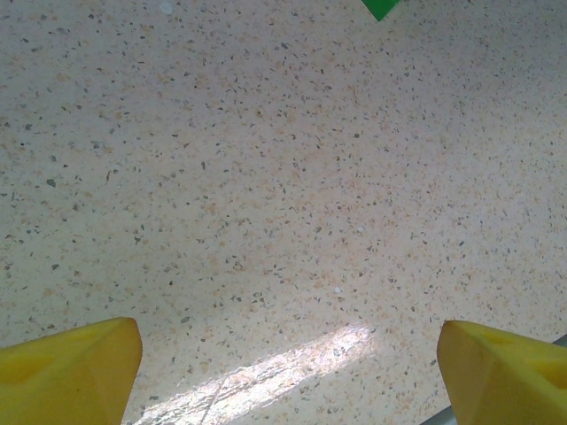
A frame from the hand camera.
* **depth at point column 100, row 130:** 174 mm
* **point column 287, row 378 distance from lens:** 189 mm
* **point column 92, row 162 range from camera:** 171 mm
* **camera depth of point column 255, row 74:** 210 mm
